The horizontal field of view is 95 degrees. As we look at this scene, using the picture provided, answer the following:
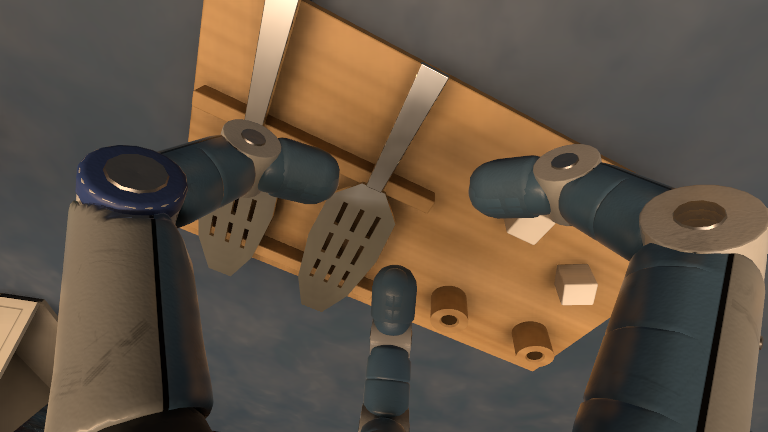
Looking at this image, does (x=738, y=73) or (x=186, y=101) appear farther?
(x=186, y=101)

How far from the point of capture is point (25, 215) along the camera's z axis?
24.2 cm

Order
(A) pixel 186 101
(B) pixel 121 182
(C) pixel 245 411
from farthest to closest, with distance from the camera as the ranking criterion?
(C) pixel 245 411, (A) pixel 186 101, (B) pixel 121 182

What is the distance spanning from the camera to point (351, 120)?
0.163m

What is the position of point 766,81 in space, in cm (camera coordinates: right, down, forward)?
(15.1, -5.3, 14.0)

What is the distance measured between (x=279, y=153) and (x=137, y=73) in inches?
4.98

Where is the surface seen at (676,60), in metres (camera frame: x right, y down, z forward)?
(0.115, -0.061, 0.139)

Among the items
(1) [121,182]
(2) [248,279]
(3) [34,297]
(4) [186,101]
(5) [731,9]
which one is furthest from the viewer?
(3) [34,297]

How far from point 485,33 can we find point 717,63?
0.090m

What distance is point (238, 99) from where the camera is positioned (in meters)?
0.165

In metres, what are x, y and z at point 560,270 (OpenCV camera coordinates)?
(0.095, 0.029, 0.191)

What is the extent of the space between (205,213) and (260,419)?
0.380 metres

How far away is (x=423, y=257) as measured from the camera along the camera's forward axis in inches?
8.11

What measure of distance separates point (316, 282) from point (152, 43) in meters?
0.145

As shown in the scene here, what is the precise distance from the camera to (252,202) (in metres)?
0.186

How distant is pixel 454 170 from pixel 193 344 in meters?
0.138

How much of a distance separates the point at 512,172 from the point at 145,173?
8.9 cm

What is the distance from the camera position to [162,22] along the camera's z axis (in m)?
0.157

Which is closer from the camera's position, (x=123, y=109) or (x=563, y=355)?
(x=123, y=109)

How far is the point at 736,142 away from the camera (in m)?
0.154

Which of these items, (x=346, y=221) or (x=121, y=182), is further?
(x=346, y=221)

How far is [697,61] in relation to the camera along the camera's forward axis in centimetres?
13.9

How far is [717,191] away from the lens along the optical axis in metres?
0.065
